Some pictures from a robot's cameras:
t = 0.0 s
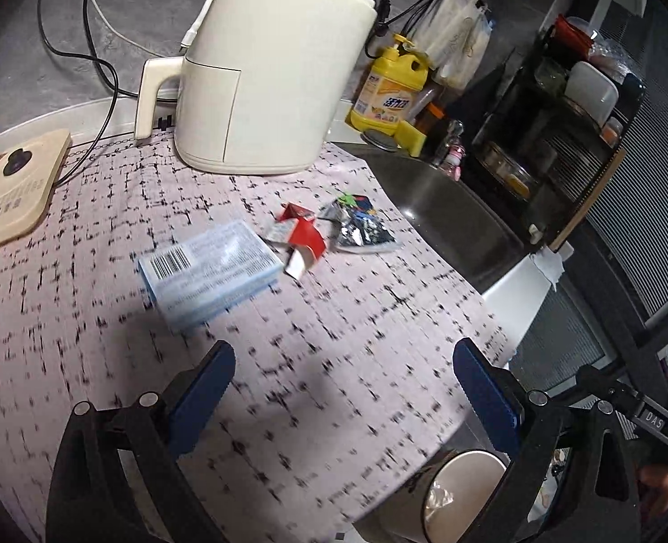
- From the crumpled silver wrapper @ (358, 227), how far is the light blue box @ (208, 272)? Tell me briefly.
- approx 16.4 cm
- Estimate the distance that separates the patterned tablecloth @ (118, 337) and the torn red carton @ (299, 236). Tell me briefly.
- Just about 18.0 cm.
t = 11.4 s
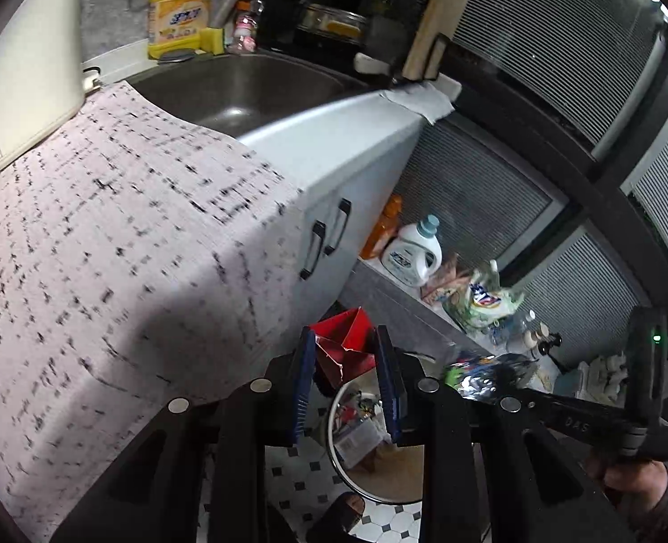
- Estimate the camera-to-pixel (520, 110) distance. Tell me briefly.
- I'd say 44.4 cm.
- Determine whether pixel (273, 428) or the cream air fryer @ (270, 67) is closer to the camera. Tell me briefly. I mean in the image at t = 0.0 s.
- Should be pixel (273, 428).
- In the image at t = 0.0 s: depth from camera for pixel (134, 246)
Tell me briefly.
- Maybe 20.4 cm.
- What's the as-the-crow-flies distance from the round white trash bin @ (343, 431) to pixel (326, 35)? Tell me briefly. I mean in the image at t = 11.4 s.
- I'd say 77.0 cm.
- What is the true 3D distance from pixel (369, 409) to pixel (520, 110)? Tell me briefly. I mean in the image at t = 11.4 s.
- Straight line: 75.4 cm.
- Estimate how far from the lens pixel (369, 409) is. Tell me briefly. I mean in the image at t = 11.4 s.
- Approximately 52.8 cm.
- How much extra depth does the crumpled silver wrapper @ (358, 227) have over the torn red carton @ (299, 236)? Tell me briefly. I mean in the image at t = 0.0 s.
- Estimated 4.3 cm.
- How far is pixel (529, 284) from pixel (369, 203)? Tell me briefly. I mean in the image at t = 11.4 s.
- Roughly 62.3 cm in a straight line.
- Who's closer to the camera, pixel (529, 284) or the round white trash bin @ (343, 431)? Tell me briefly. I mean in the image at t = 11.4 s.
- That would be the round white trash bin @ (343, 431).
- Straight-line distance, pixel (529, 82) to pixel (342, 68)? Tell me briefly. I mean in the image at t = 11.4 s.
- Around 44.9 cm, point to point.
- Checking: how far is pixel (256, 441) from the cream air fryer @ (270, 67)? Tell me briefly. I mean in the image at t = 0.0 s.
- Approximately 31.6 cm.
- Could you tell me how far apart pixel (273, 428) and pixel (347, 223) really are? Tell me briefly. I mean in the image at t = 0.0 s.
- ~20.9 cm
